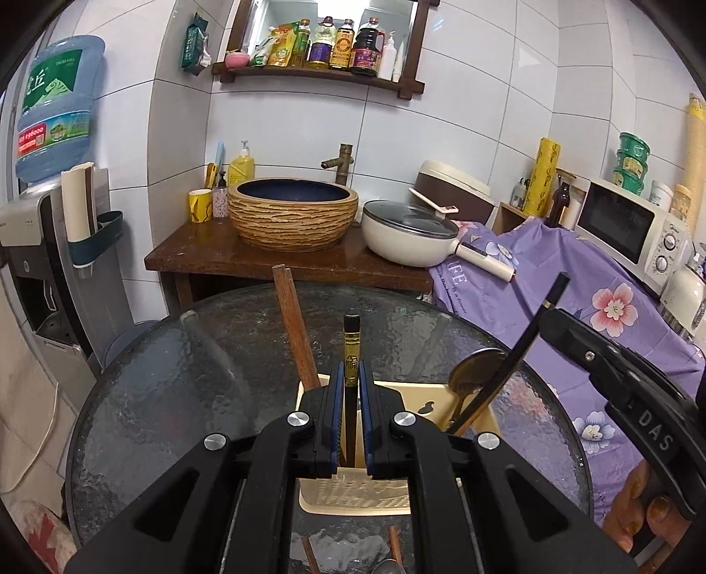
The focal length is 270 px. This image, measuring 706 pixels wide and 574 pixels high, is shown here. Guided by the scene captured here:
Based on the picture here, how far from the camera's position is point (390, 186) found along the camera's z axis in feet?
3.304

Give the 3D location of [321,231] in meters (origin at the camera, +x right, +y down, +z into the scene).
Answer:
(-0.079, -0.166, 0.663)

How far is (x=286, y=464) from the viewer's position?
6.0cm

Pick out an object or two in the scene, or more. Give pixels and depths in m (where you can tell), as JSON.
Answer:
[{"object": "gold band", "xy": [351, 353]}, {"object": "round glass table", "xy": [185, 380]}, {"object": "white pan", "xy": [411, 234], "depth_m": 0.644}, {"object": "cream utensil basket", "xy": [353, 499], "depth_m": 0.176}, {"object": "water dispenser", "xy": [49, 247]}, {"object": "purple-draped counter", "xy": [574, 283], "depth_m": 0.648}]

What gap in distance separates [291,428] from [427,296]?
687mm

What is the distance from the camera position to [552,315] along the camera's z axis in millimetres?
120

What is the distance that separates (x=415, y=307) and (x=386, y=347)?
159 mm

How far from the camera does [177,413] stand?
0.891ft

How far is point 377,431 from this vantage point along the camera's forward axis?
74mm

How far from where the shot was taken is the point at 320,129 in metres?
0.854

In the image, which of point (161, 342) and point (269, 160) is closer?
point (161, 342)

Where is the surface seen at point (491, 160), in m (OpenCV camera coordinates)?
(0.609, -0.596, 0.963)

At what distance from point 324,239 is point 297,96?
23.45 inches

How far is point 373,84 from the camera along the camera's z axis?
748mm

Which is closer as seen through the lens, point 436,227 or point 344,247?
point 436,227

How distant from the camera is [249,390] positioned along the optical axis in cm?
33.3

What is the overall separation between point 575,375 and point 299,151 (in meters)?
1.152

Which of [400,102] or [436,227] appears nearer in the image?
[436,227]
